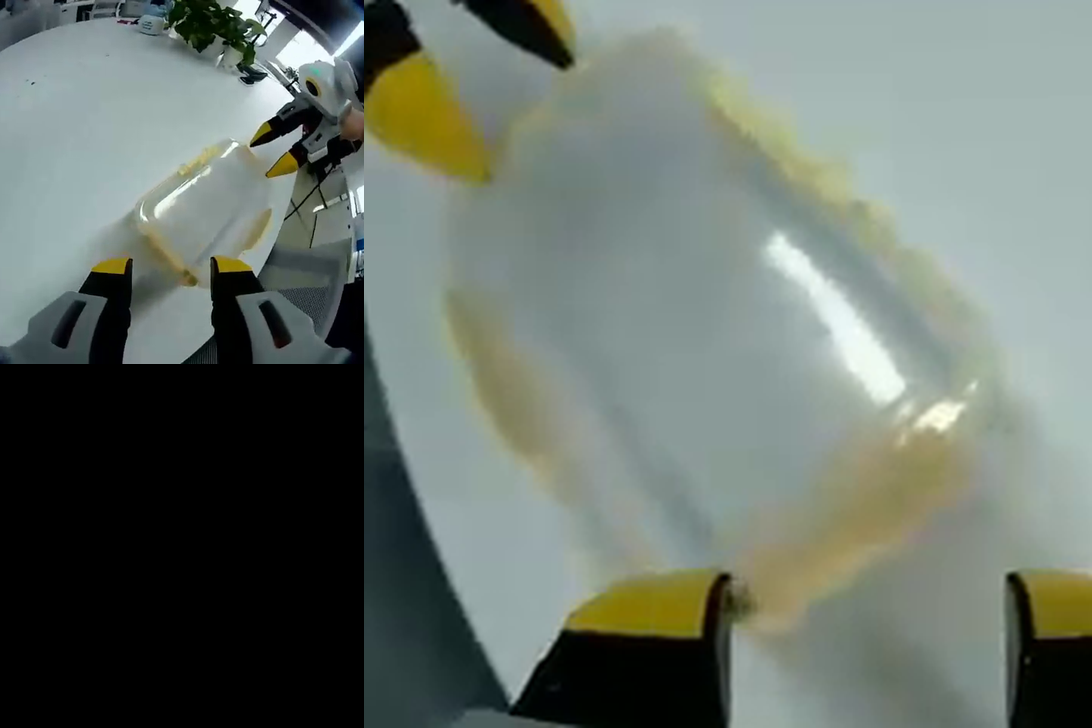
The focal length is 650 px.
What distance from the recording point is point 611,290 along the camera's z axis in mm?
272

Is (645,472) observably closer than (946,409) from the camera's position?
No

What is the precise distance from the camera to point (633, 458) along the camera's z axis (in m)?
0.245

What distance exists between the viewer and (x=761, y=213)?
0.821 feet

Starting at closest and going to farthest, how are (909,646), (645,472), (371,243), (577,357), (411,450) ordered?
(909,646), (645,472), (577,357), (411,450), (371,243)

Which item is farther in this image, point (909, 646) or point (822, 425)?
point (822, 425)

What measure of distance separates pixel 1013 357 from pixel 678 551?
13.3 cm

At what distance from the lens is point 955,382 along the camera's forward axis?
0.200 meters

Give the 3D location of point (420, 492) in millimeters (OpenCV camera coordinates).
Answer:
(-153, 66, 292)

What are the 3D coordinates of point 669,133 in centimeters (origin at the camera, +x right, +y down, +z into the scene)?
(-2.9, -10.3, 28.4)

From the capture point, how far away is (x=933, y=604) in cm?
18.5

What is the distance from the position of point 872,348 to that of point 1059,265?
0.229 feet

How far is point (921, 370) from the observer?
0.206 meters

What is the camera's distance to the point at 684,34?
0.303m

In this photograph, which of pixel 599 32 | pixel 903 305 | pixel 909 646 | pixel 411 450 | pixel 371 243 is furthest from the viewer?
pixel 371 243

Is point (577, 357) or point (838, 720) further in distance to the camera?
point (577, 357)

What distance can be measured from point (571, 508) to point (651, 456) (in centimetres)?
4.3

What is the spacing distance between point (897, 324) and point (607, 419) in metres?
0.117

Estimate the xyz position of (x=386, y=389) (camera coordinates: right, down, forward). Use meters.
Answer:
(-0.190, 0.019, 0.325)

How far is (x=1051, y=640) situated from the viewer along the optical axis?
8.1 cm

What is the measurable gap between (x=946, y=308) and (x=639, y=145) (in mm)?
164

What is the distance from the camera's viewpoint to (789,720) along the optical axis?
0.194 m

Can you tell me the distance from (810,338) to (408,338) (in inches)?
8.98
